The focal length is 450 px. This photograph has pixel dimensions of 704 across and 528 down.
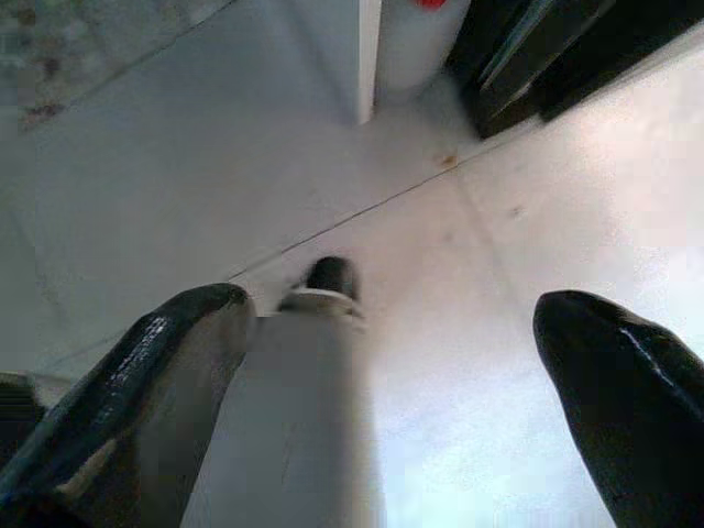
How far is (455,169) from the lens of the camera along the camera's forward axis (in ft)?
1.989

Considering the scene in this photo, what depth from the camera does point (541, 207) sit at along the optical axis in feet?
1.986

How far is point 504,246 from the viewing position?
1.988 ft

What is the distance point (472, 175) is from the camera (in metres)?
0.606

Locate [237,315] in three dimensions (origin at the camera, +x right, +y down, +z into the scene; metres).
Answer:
(-0.025, 0.012, 0.096)

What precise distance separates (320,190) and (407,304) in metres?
0.198

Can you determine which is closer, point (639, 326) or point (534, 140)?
point (639, 326)

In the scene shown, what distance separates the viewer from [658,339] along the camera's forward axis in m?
0.070

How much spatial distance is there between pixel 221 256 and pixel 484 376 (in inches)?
15.88

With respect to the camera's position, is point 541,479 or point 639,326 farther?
point 541,479

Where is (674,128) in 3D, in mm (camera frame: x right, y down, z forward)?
(441, -178, 600)

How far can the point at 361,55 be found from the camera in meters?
0.382

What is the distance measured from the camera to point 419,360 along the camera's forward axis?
612mm

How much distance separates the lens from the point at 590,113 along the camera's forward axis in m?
0.601

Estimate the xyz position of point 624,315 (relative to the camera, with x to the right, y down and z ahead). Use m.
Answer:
(0.048, 0.010, 0.078)

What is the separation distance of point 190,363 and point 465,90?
22.85 inches

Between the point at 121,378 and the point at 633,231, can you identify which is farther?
the point at 633,231

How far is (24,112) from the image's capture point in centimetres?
64.6

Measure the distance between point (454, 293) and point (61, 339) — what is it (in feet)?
1.895

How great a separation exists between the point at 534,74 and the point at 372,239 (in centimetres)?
28.8

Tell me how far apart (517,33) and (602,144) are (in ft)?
0.925
